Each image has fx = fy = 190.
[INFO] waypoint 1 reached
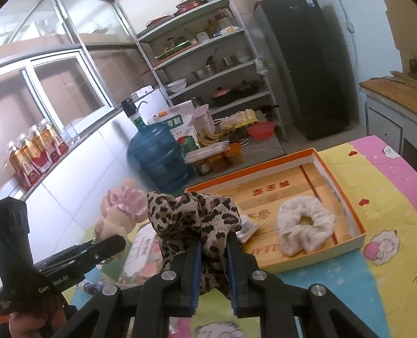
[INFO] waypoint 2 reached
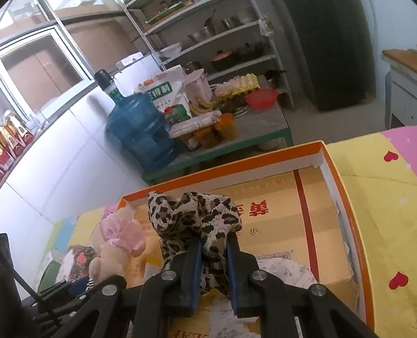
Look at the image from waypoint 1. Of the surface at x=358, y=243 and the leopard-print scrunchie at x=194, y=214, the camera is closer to the leopard-print scrunchie at x=194, y=214.
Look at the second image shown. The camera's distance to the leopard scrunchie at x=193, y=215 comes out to 4.3 inches.
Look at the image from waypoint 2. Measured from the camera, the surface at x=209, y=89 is 52.4 inches away.
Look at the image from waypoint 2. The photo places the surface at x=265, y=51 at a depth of 58.5 inches.
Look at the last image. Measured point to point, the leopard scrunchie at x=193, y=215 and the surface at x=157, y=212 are 0.9 inches apart.
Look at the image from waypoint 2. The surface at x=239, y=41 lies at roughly 63.6 inches from the camera.
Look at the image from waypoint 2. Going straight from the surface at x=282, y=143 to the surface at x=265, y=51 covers 35.4 inches.
